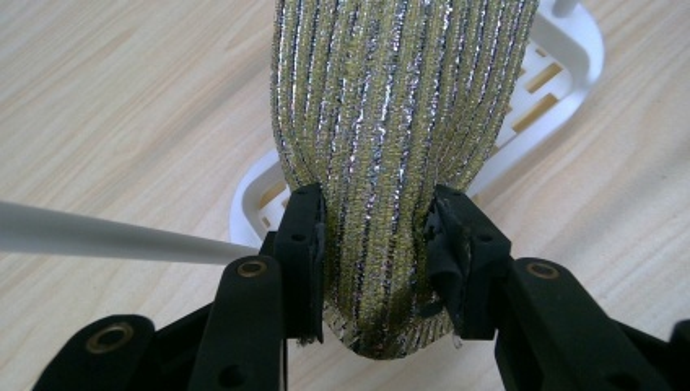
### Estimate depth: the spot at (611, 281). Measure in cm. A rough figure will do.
Approx. 14 cm.

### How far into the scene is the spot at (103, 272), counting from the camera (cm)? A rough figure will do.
Approx. 18 cm.

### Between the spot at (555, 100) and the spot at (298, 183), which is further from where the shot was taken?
The spot at (555, 100).

